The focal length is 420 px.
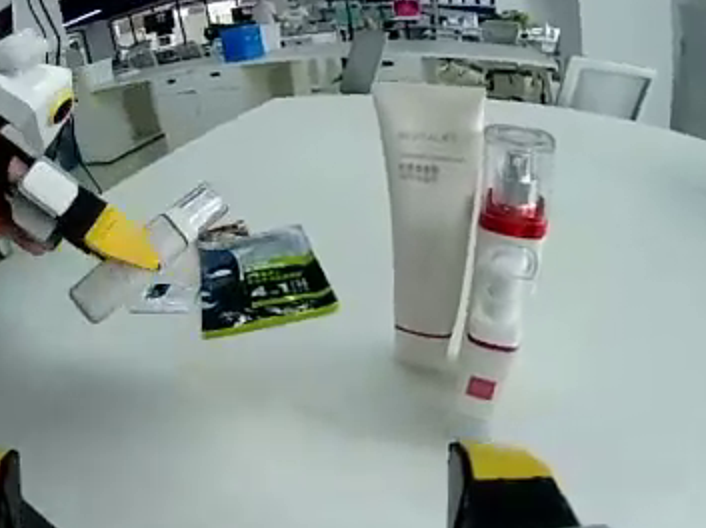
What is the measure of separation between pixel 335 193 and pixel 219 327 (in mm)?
279

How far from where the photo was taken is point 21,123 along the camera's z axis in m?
0.185

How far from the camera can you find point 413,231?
239 millimetres

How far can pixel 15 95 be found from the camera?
0.579 ft

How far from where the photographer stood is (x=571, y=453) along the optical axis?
0.728ft

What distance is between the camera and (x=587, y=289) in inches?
14.07

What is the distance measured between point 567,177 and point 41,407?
2.310 feet

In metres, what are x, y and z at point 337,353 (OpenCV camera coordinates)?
(-0.011, 0.065, 0.308)

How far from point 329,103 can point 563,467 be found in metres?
1.030

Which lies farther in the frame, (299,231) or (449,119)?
(299,231)

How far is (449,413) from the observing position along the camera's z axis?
258 millimetres

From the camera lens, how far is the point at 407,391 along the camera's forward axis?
0.904 feet

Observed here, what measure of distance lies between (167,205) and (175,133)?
2.705 m

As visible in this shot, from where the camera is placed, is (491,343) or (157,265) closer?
(491,343)

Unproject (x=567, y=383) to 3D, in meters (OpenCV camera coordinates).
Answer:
(0.161, 0.082, 0.270)

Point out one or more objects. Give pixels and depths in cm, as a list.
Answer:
- white tube (427,217): 23.2 cm
- red-collared pump bottle (499,279): 18.4 cm

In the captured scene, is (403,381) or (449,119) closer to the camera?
(449,119)

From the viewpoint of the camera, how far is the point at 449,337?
0.898 ft
